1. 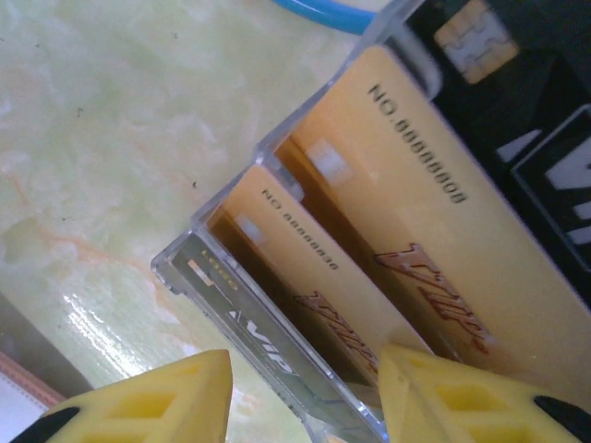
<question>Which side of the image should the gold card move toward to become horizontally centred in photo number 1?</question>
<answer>left</answer>
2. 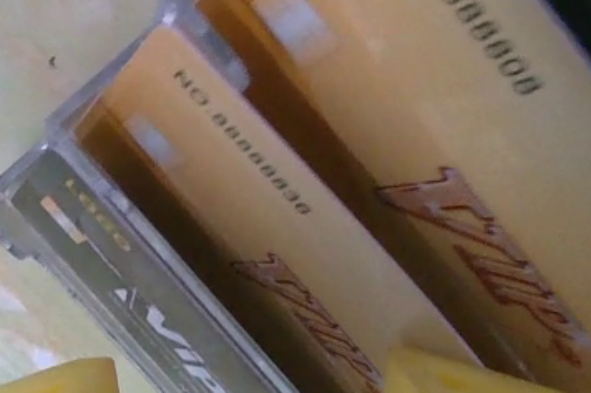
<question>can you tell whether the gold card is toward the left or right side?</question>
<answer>right</answer>
